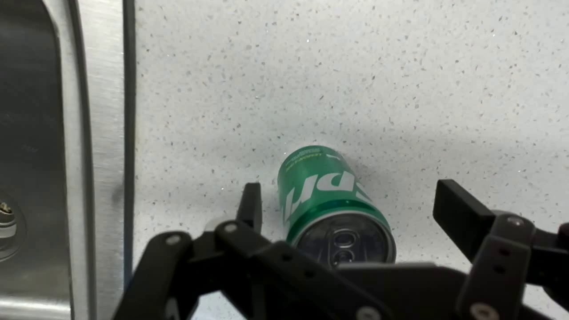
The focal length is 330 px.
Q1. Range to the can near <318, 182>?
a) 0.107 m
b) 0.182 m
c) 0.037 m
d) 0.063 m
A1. b

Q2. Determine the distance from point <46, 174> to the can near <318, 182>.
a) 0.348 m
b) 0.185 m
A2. a

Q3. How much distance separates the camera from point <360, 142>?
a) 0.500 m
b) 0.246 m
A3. b

